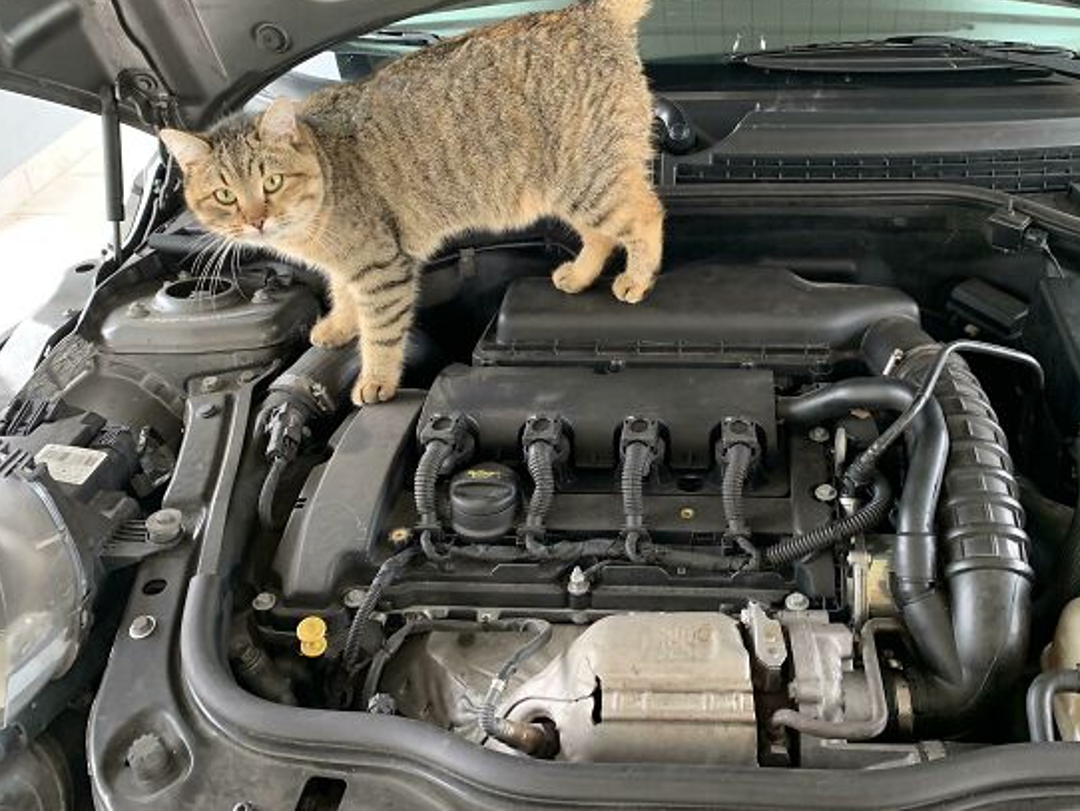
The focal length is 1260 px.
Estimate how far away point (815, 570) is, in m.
0.912
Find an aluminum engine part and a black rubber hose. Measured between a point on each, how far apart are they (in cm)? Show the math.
Aluminum engine part: at (648, 692), depth ≈ 82.5 cm
Black rubber hose: at (965, 542), depth ≈ 86.5 cm
Offset across the image ≈ 23.4 cm
Depth offset = 86.5 - 82.5 = 4.0 cm
Straight-line distance = √(offset across the image² + depth offset²) = √(23.4² + 4.0²) = 23.7 cm
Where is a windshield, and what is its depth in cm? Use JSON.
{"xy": [794, 14], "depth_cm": 128.4}
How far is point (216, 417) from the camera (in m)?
1.007
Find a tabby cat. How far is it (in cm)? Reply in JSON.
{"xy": [467, 144], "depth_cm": 112.8}
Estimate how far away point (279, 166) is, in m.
1.072
